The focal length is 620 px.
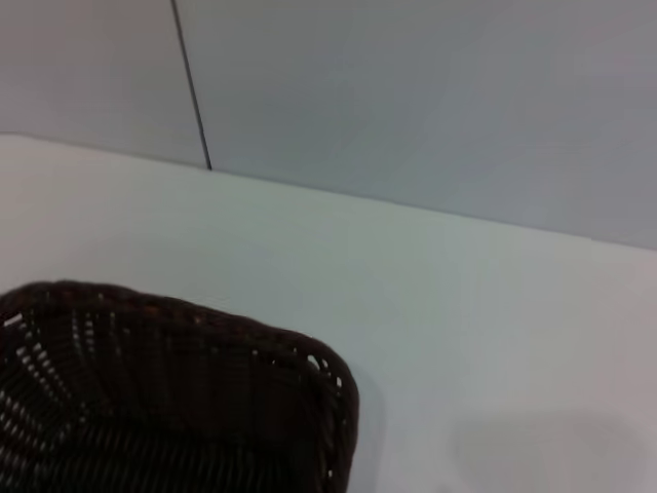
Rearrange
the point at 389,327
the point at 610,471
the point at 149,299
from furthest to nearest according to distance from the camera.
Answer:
the point at 389,327
the point at 610,471
the point at 149,299

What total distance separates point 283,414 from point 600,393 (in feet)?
0.650

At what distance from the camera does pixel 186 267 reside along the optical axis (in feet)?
1.422

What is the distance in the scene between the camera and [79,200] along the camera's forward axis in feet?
1.539

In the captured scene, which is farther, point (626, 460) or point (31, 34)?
point (31, 34)

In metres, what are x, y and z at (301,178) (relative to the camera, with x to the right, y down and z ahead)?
(-0.026, -0.053, 0.474)

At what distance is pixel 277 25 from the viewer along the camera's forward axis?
37.1 centimetres

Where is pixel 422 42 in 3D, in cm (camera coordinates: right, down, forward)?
(5.0, -11.9, 36.3)

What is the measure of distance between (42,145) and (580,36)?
40.5 centimetres

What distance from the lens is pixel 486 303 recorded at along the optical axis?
421 millimetres

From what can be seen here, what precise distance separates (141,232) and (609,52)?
0.325 m

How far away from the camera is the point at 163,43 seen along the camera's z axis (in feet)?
1.331

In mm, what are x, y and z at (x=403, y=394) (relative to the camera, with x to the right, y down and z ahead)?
(42, 89, 379)

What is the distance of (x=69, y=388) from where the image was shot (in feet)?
1.131

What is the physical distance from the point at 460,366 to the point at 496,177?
0.440ft

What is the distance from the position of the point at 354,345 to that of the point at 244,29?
0.207 m

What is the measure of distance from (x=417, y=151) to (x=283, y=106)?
9.6cm

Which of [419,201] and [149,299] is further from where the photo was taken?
[419,201]

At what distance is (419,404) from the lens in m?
0.375

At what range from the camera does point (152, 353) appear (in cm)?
31.8

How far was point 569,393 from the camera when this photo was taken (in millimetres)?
382

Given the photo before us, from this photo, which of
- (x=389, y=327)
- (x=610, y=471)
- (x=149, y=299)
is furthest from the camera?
(x=389, y=327)
